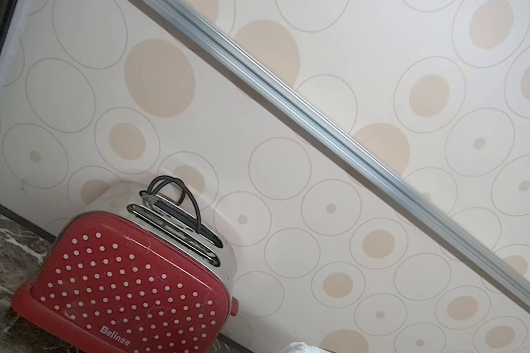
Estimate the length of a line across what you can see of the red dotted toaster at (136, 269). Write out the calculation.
Real size ≈ 24.1 cm
Opposite edges: (65, 226), (224, 322)
Size in the image = √((224 − 65)² + (322 − 226)²) = 186 px
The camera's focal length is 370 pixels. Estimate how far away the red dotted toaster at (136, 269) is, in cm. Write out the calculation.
Distance from the camera = focal length × real size ÷ size in the image = 370 × 24.1 ÷ 186 = 47.9 cm
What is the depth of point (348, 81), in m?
0.544
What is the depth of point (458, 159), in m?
0.593
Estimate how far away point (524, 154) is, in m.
0.587
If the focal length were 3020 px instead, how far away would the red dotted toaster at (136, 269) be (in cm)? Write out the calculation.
Distance from the camera = focal length × real size ÷ size in the image = 3020 × 24.1 ÷ 186 = 391.3 cm
